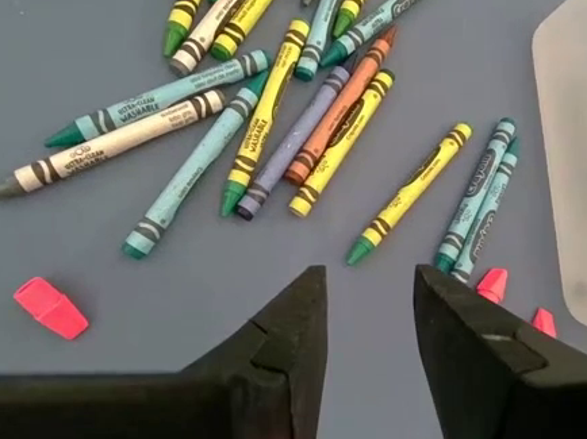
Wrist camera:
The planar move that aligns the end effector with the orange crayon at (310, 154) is 0.8 in left and 0.5 in up.
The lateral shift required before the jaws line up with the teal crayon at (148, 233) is 3.1 in left.
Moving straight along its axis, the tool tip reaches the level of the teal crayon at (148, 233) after 2.2 in.
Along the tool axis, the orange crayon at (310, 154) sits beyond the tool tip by 3.5 in.
